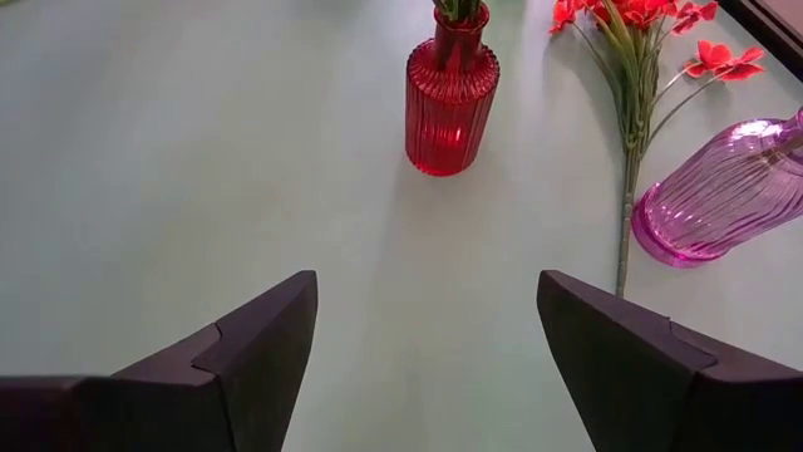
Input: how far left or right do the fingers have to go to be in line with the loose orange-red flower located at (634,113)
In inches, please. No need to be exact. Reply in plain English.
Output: The side-to-side move that centers the gripper on the loose orange-red flower located at (634,113) is 7 in to the right.
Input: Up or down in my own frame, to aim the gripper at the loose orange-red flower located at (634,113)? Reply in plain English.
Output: To aim directly at the loose orange-red flower located at (634,113), the end effector must shift, in its own frame, up.
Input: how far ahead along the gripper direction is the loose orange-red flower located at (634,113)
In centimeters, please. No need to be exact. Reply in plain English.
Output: Ignoring sideways offset, the loose orange-red flower located at (634,113) is ahead of the fingertips along the gripper's axis by 25 cm.
